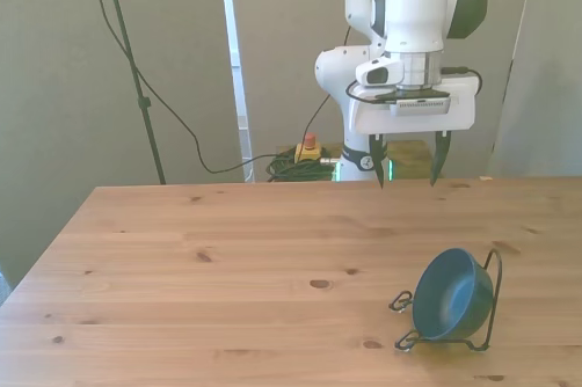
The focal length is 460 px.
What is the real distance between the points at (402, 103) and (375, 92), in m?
0.05
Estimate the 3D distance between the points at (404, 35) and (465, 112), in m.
0.16
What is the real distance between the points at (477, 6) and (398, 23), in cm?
15.1
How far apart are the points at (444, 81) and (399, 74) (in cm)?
8.6
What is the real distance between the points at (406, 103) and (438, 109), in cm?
5.1
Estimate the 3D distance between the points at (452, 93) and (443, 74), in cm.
3.2
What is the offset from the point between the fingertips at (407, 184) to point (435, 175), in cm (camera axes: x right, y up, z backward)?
4.2, 1.4, 2.1
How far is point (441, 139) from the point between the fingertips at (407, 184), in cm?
9.5
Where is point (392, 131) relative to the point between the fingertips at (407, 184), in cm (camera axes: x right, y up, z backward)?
-3.9, 8.1, 6.1
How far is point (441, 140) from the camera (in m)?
0.74
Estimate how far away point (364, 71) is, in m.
0.69
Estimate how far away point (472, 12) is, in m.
0.70
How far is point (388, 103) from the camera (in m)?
0.71
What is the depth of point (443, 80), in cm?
70.2
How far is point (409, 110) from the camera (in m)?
0.71
